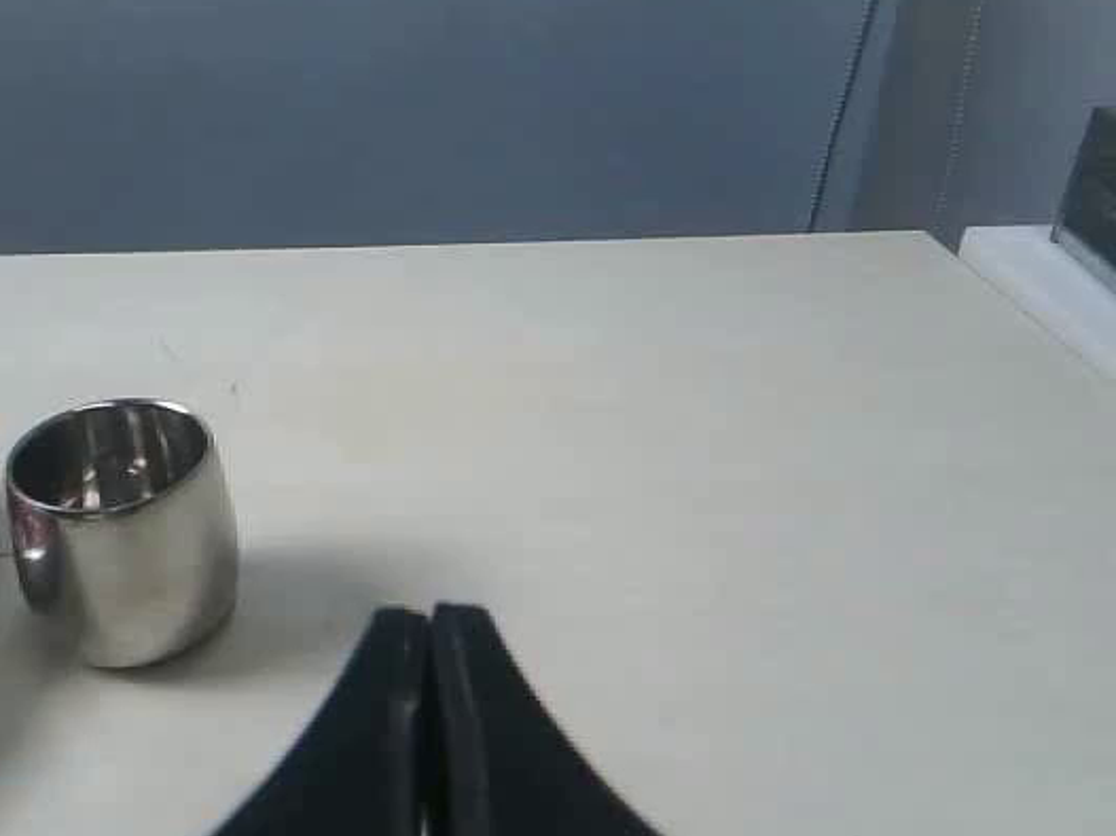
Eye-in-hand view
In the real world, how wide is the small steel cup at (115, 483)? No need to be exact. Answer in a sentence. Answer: In reality, the small steel cup at (115, 483) is 7 cm wide.
